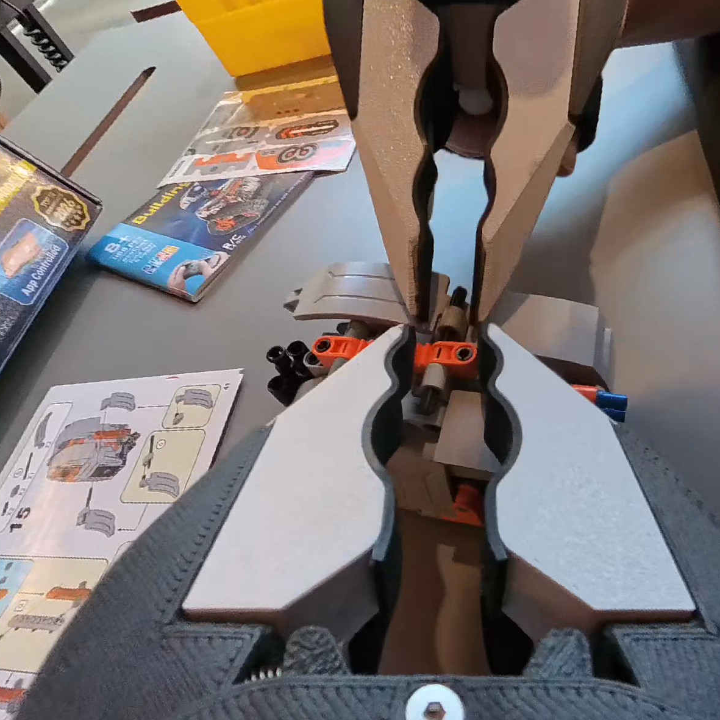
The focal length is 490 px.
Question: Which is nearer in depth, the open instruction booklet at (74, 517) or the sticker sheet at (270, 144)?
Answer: That's the open instruction booklet.

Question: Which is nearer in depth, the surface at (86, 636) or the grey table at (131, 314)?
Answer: That's the surface at (86, 636).

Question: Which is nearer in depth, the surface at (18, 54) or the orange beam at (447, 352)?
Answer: That's the orange beam at (447, 352).

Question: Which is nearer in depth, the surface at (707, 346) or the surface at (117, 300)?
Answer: That's the surface at (707, 346).

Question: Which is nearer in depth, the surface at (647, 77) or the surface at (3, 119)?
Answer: That's the surface at (647, 77).

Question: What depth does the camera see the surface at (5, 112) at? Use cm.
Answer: 260.6 centimetres.

